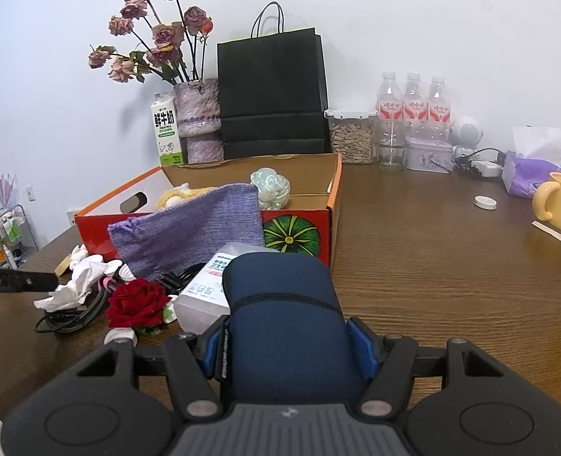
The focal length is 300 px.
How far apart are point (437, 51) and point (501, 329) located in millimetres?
687

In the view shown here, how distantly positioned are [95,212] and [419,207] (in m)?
0.472

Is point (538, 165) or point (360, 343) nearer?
point (360, 343)

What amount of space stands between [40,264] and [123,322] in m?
0.316

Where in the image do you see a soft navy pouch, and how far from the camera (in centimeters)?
[286,315], 11.3 centimeters

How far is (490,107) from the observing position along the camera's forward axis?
22.93 inches

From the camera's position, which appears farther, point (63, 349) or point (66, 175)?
point (66, 175)

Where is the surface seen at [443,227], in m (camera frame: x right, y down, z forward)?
(0.216, -0.004, 0.352)

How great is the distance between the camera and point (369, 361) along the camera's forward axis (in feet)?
0.281

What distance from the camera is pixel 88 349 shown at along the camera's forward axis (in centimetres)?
21.3

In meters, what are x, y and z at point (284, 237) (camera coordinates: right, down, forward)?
(0.004, 0.008, 0.267)

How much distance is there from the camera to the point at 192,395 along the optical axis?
5.9cm

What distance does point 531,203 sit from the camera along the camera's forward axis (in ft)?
1.331

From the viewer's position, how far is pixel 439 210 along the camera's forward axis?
40.2 cm

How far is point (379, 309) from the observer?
0.767 ft

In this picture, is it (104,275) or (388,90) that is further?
(388,90)

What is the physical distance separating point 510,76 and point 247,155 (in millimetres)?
740

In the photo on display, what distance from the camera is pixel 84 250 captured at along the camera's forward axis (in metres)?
0.342
